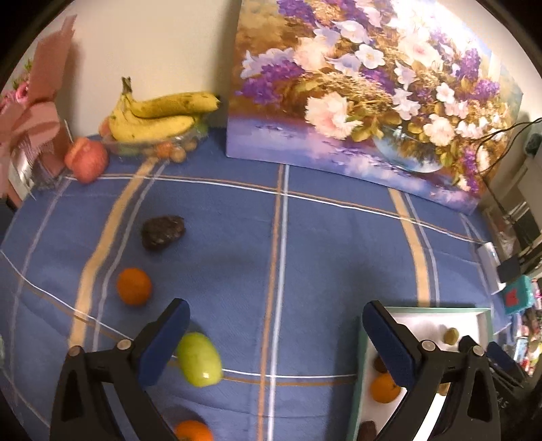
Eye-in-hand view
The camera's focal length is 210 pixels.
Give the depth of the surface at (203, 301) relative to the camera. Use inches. 7.6
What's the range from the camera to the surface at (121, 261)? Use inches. 7.8
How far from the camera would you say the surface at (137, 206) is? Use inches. 9.4
